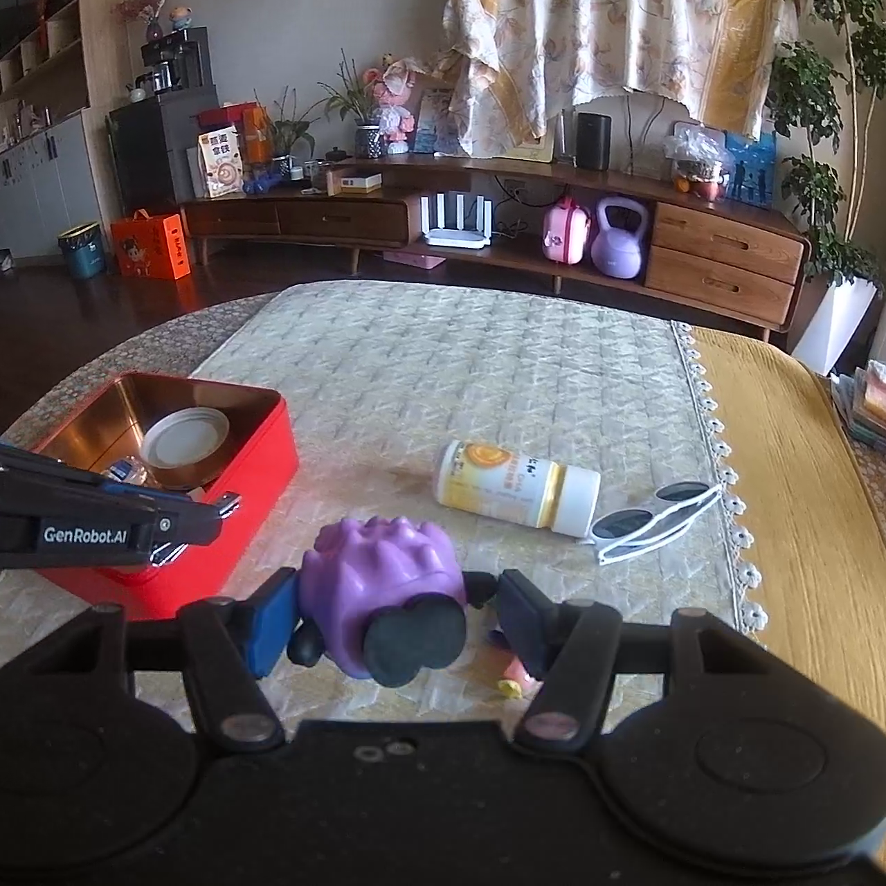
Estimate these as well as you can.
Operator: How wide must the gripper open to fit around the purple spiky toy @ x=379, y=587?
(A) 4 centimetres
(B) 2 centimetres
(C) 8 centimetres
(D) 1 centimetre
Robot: (A) 4 centimetres
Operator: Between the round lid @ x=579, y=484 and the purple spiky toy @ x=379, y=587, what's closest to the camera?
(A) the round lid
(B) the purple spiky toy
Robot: (B) the purple spiky toy
